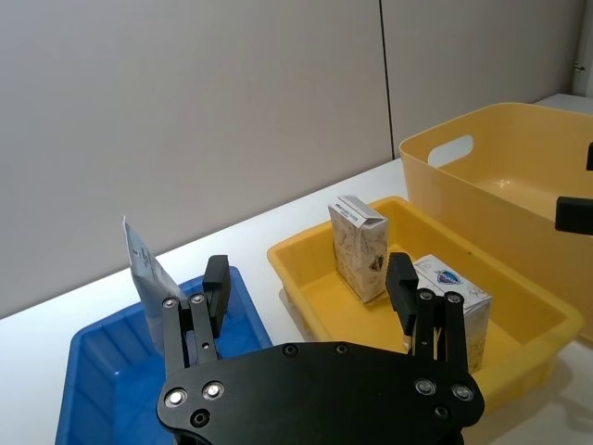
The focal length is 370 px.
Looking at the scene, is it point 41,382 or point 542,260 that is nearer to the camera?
point 542,260

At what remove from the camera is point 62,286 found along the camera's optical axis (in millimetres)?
507

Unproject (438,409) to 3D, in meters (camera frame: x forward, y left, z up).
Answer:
(0.108, -0.043, -0.055)

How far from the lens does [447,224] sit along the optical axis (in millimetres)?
404

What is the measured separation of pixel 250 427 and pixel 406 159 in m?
0.380

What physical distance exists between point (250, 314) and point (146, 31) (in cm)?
34.6

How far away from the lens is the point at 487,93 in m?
0.739

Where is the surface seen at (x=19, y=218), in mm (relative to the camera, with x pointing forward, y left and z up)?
(443, 338, 7)

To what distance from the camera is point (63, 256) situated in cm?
48.9

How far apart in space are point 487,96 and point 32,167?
0.798 metres

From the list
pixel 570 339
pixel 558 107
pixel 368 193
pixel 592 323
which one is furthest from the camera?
pixel 558 107

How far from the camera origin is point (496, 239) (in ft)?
1.130

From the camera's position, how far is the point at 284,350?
125 millimetres

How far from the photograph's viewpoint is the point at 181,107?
47.7 cm

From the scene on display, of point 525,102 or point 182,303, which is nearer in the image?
point 182,303

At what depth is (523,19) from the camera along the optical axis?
0.693 metres

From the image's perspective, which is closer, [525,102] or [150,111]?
[150,111]

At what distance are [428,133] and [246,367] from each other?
44.9cm

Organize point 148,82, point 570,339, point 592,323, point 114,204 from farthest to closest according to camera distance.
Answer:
1. point 114,204
2. point 148,82
3. point 592,323
4. point 570,339

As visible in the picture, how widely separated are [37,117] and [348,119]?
1.441 feet

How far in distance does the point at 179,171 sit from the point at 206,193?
0.176 feet

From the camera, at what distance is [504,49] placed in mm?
707

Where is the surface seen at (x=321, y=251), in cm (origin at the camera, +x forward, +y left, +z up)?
(42.9, -3.0, -3.2)
